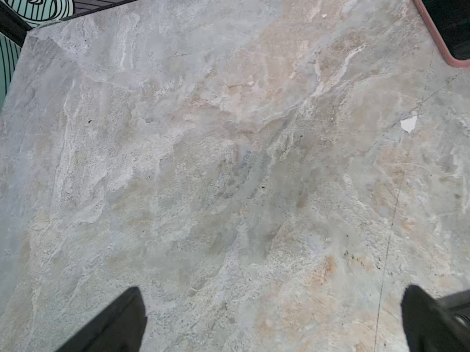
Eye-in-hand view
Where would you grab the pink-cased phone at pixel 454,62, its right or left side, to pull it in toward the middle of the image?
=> left
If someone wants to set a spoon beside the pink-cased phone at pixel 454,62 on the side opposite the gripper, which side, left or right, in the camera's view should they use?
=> right
